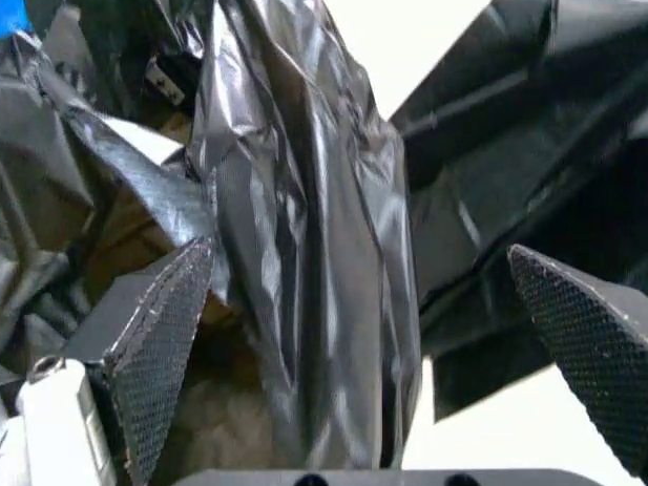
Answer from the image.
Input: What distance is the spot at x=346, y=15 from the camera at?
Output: 50.8 centimetres
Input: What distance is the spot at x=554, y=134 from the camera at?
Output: 32.7 centimetres
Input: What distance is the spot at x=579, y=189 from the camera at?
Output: 31.8 centimetres
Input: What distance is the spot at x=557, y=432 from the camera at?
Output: 35.2 centimetres
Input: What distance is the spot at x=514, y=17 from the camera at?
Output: 35.4 centimetres
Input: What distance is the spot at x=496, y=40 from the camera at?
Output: 36.1 centimetres
